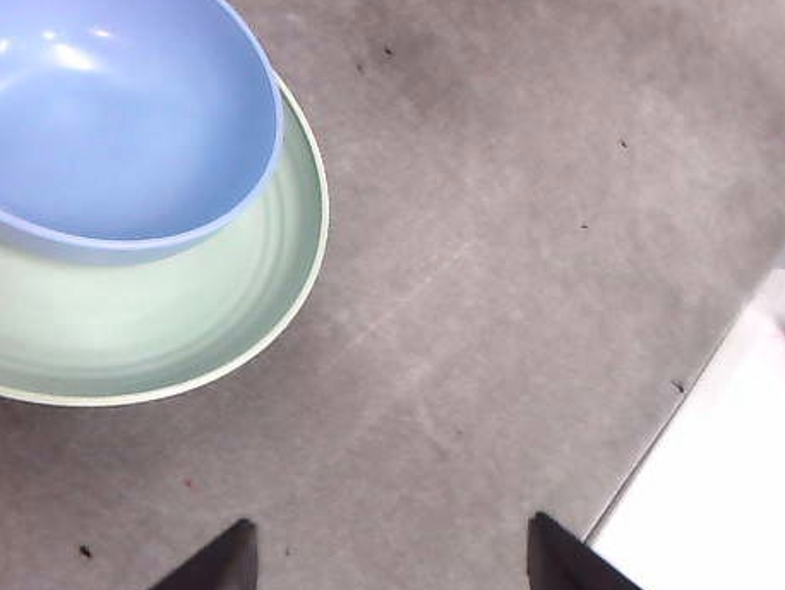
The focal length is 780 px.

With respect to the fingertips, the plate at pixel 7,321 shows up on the left side of the frame.
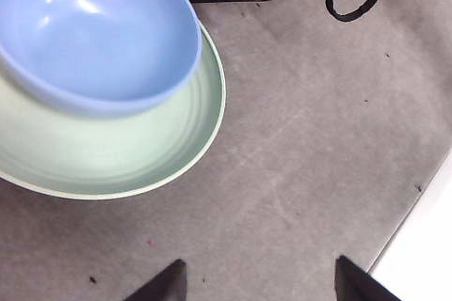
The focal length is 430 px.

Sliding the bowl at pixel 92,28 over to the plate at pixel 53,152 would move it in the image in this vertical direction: down.
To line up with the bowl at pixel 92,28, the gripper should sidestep left.
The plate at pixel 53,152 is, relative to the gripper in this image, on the left.
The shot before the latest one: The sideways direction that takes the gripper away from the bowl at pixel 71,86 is right.
